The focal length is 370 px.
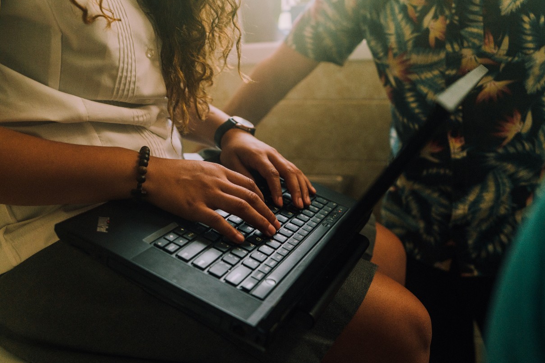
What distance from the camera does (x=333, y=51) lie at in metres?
0.80

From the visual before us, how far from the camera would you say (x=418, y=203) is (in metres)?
0.77

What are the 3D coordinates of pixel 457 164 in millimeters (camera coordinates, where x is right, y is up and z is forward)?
(345, 32, 699)

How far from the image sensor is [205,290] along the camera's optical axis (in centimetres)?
34

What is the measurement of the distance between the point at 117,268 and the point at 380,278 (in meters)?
0.34

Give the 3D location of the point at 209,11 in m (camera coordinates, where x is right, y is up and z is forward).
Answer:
(-0.10, 0.28, 0.61)

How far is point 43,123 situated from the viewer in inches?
17.9

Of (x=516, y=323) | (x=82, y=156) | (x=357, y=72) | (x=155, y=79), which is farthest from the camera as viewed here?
(x=357, y=72)

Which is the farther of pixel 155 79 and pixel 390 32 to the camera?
pixel 390 32

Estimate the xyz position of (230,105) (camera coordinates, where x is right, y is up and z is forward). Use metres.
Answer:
(-0.09, 0.17, 0.81)

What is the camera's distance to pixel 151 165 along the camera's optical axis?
47 centimetres

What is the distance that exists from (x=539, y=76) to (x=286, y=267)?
0.57m

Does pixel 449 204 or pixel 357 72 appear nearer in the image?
pixel 449 204

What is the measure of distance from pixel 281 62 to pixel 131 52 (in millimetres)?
389

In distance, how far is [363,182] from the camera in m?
1.37

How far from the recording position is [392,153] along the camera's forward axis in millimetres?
825

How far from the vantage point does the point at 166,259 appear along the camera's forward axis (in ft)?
1.24

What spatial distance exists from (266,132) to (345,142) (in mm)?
284

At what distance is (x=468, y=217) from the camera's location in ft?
2.33

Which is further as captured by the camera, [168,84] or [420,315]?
[168,84]

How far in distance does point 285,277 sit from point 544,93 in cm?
58

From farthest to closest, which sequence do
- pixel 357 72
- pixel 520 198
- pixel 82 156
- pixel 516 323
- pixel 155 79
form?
pixel 357 72 > pixel 520 198 > pixel 155 79 > pixel 82 156 > pixel 516 323

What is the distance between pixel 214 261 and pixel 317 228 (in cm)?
16
